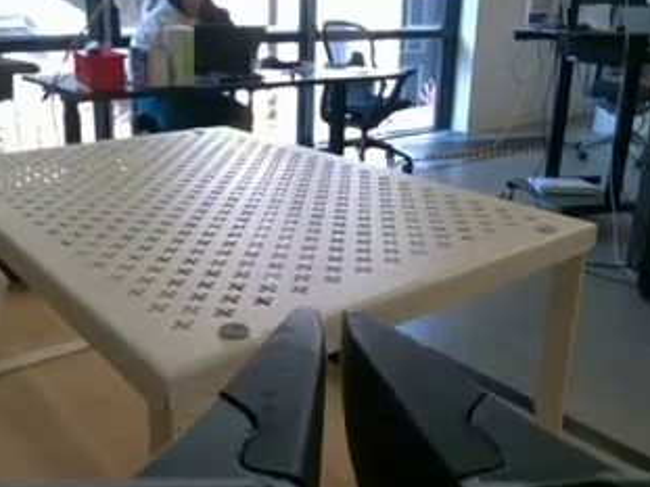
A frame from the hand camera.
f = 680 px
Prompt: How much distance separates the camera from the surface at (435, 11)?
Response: about 4828 mm

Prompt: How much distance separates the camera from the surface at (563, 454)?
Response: about 65 mm

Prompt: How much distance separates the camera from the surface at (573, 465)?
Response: about 63 mm

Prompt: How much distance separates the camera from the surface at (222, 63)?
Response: about 2793 mm

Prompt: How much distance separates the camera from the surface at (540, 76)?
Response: about 5118 mm

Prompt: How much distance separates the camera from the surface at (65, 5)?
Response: about 3239 mm

